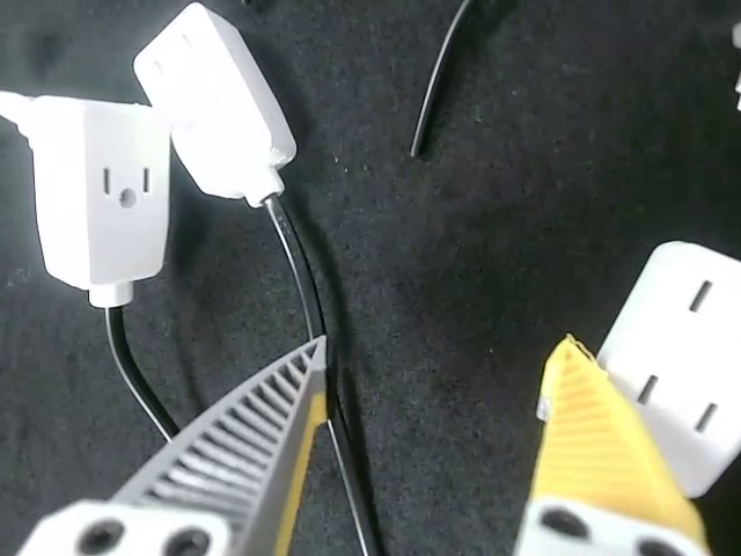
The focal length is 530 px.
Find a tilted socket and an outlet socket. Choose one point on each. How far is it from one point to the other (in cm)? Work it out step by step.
Tilted socket: pixel (214, 97), depth: about 14.7 cm
Outlet socket: pixel (683, 349), depth: about 10.5 cm
Gap across the image: about 12.3 cm
Depth gap = 14.7 - 10.5 = 4.2 cm
Straight-line distance = sqrt(gap across the image^2 + depth gap^2) = sqrt(12.3^2 + 4.2^2) = 13.0 cm
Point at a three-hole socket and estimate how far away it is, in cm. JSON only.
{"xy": [102, 197], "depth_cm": 15.0}
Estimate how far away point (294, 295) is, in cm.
15.8
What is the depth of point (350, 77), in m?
0.147
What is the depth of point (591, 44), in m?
0.128
